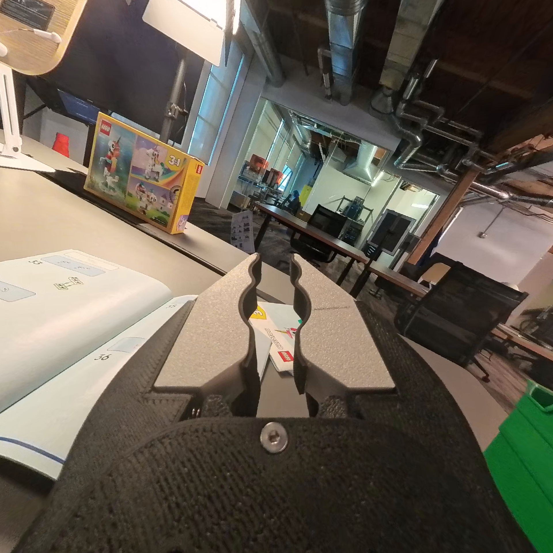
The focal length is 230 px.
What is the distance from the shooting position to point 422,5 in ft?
6.73

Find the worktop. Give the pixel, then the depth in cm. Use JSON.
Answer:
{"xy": [45, 218], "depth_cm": 29.6}

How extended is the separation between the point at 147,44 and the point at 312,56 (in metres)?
3.81

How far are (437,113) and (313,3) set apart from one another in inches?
95.15

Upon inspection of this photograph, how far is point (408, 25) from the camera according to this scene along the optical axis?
2.30 meters

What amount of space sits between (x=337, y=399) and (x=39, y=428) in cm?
14.0

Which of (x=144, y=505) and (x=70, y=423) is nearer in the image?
(x=144, y=505)

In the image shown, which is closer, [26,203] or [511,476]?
[511,476]

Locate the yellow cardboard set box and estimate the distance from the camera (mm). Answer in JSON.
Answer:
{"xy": [143, 176], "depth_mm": 415}

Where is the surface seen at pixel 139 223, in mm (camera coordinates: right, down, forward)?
(-249, -97, 422)

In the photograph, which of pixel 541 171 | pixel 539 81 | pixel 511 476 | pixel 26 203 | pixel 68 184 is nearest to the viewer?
pixel 511 476

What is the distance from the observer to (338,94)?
163.04 inches

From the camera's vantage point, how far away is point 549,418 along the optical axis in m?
0.17

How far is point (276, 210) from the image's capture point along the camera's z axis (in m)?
2.45

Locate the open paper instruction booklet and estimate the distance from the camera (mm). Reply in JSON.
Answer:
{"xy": [60, 314], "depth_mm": 169}

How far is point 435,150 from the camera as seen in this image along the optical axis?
15.034 ft

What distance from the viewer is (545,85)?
274.3 cm

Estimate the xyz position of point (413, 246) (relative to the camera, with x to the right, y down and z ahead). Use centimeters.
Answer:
(262.0, -57.1, 444.8)

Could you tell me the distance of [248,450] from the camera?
0.05 m

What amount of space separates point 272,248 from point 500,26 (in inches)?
144.45
